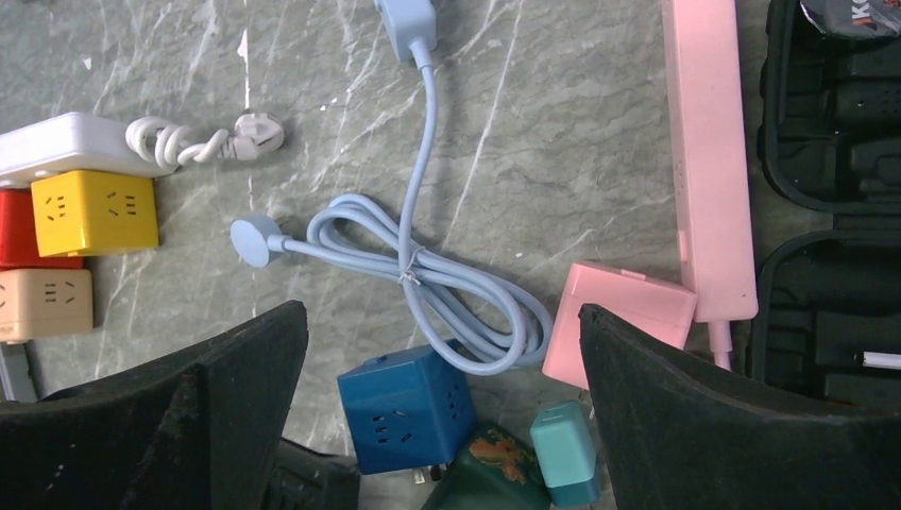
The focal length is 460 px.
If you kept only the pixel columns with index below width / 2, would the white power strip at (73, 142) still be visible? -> yes
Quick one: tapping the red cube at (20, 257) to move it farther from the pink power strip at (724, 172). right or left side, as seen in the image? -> right
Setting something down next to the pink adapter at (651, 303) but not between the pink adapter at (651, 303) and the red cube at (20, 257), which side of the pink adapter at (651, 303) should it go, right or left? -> right
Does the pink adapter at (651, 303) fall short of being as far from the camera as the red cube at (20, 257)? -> yes
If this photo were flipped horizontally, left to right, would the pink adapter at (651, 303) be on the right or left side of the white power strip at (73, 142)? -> left
